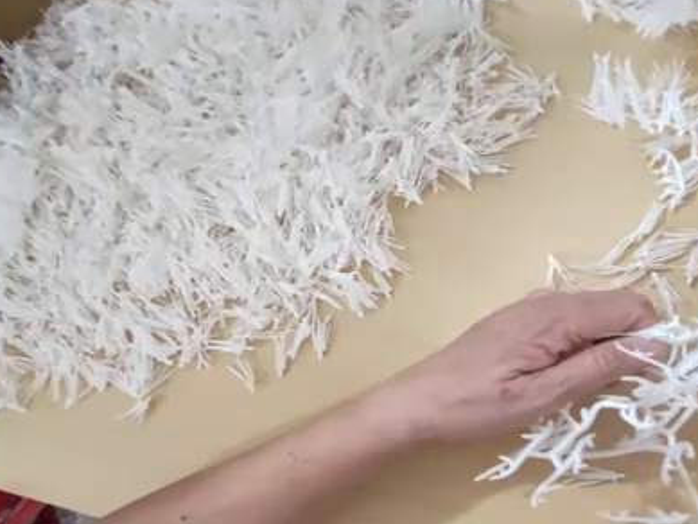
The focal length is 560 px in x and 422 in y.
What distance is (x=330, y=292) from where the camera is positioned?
0.33 m

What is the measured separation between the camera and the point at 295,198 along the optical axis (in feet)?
1.11

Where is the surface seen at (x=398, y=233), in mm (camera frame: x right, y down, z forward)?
(31, -19, 340)

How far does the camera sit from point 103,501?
30.2 centimetres

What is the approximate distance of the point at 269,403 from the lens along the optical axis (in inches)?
12.15

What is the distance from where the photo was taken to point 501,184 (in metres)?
0.34

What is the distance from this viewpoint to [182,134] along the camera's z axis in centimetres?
36.4

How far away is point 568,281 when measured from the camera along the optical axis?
0.989 ft

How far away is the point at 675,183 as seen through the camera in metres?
0.31

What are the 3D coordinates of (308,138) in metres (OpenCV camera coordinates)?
(-0.019, -0.084, 0.346)

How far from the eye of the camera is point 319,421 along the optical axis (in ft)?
0.84
